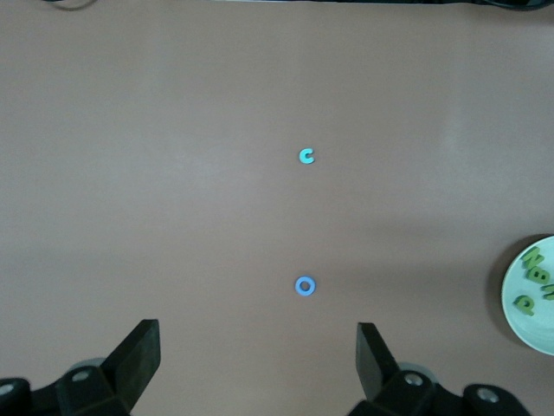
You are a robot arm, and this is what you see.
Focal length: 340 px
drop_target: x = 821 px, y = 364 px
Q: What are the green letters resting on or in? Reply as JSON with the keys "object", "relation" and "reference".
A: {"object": "green letters", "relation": "on", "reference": "pale round dish"}
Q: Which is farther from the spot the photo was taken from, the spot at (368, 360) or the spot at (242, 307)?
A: The spot at (242, 307)
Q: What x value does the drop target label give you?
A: The drop target's x value is 821 px.
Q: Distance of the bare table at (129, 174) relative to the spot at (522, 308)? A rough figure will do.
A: ~28 inches
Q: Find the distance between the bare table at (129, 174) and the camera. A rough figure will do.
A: ~23 inches
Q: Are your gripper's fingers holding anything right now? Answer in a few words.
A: No, they're empty
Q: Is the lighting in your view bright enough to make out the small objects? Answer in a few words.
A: Yes, bright enough
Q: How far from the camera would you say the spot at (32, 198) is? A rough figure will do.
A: ~24 inches
